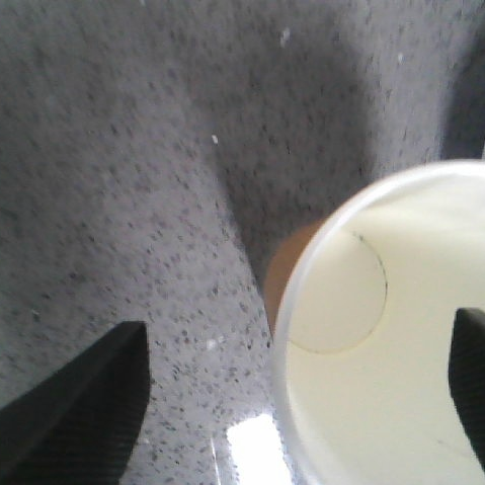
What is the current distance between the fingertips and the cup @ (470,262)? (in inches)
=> 2.8
